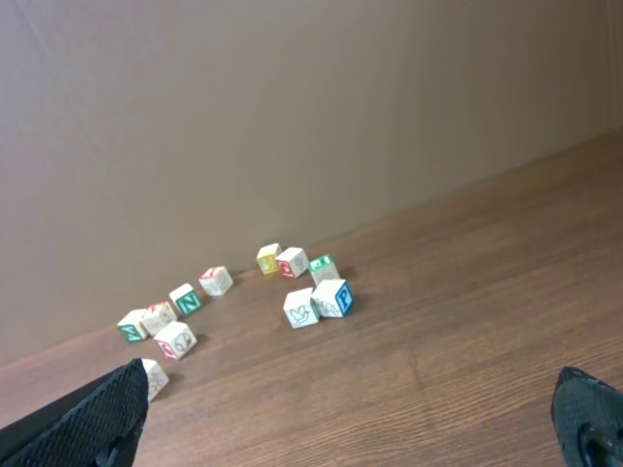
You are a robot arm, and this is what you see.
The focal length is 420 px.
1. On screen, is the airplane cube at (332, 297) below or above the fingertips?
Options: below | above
above
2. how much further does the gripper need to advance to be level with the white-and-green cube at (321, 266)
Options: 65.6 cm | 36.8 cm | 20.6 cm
36.8 cm
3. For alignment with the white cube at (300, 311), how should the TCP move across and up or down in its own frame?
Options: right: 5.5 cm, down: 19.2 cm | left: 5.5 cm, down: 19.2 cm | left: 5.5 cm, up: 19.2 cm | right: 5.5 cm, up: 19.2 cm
left: 5.5 cm, down: 19.2 cm
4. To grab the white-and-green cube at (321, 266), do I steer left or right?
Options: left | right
left
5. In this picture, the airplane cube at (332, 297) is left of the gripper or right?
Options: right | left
left
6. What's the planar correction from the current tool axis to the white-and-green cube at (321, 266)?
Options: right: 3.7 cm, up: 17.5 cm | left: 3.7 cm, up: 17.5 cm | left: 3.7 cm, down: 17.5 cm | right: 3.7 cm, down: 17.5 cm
left: 3.7 cm, down: 17.5 cm
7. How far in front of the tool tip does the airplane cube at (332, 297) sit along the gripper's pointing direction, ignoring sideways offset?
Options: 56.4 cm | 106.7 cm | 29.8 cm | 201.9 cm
29.8 cm
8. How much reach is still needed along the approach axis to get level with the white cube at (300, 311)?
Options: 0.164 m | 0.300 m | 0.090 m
0.300 m
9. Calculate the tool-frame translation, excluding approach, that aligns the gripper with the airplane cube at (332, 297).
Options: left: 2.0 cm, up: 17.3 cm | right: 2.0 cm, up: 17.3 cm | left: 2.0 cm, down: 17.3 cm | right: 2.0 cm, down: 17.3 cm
left: 2.0 cm, down: 17.3 cm
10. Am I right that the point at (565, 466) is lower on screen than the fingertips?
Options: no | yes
yes
